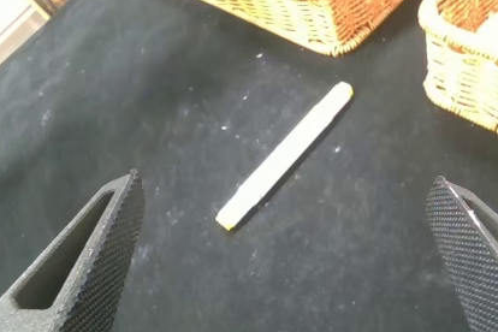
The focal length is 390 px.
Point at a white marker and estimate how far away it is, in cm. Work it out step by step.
Position in the image: (265, 177)
Endpoints: (222, 224), (349, 85)
Size in the image = √((349 − 222)² + (224 − 85)²) = 188 px
Physical size ≈ 15.4 cm
Depth = focal length × physical size / size in the image = 390 × 15.4 / 188 = 31.9 cm
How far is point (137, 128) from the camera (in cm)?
42.5
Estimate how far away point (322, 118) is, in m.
0.316
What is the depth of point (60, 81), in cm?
55.0
